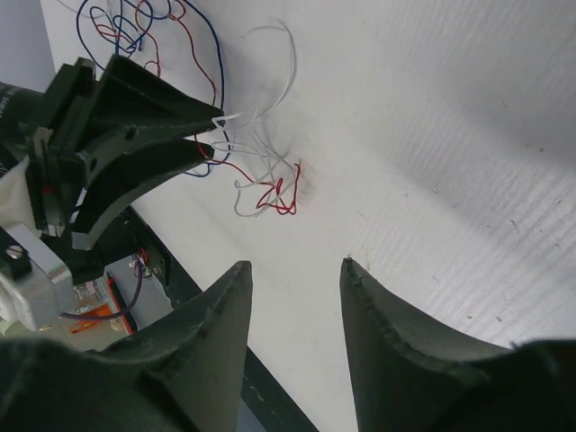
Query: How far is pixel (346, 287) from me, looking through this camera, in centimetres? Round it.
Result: I'd estimate 12 cm.
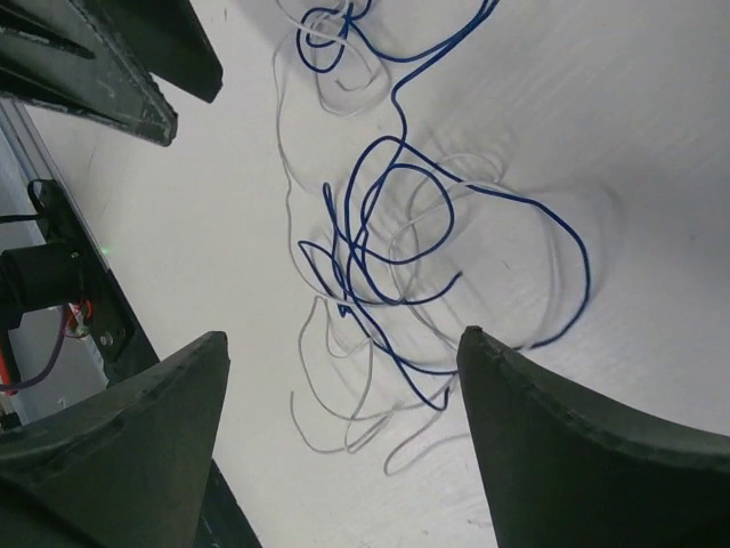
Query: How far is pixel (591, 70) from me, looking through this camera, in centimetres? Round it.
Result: I'd estimate 19 cm.
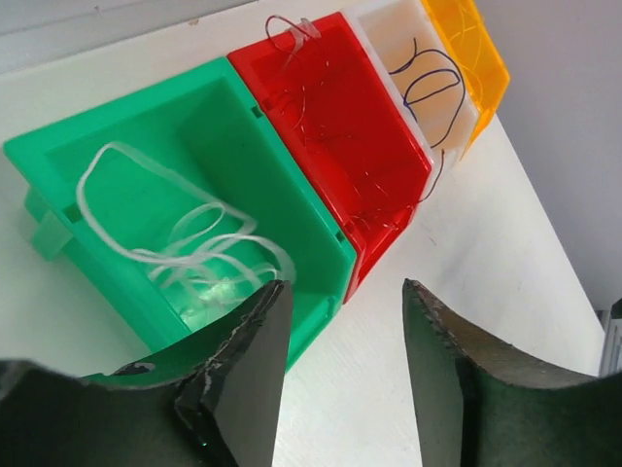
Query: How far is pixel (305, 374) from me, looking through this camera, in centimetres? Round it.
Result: I'd estimate 32 cm.
